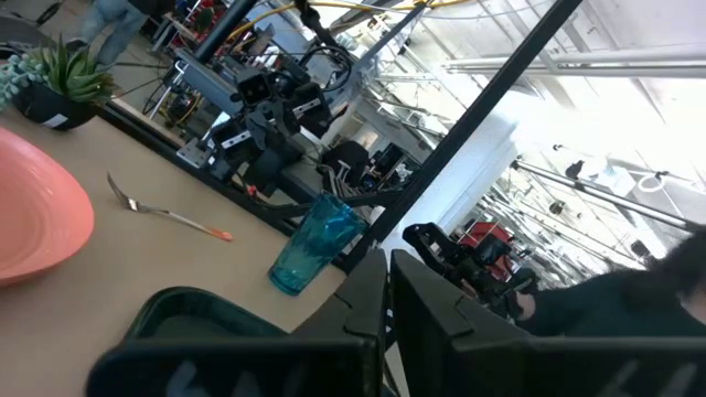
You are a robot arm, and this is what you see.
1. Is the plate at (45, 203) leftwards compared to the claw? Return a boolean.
True
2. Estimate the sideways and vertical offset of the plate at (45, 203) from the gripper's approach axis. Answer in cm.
33.7 cm left, then 7.2 cm down
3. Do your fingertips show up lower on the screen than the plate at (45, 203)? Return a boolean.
True
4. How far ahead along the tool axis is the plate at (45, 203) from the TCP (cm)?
Approx. 25.0 cm
